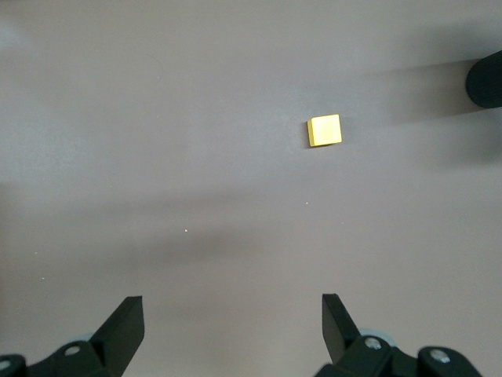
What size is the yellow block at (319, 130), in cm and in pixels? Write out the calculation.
Real span ≈ 5.6 cm
Edges: (308, 132), (340, 128)
Span in the image = √((340 - 308)² + (132 - 128)²) = 32 px
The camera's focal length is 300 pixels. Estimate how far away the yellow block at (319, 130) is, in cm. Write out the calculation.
Depth = focal length × real span / span in the image = 300 × 5.6 / 32 = 52.5 cm
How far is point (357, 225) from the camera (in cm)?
60.0
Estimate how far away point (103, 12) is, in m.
0.559
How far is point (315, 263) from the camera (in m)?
0.609
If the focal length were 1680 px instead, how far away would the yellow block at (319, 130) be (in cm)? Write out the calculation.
Depth = focal length × real span / span in the image = 1680 × 5.6 / 32 = 294.0 cm
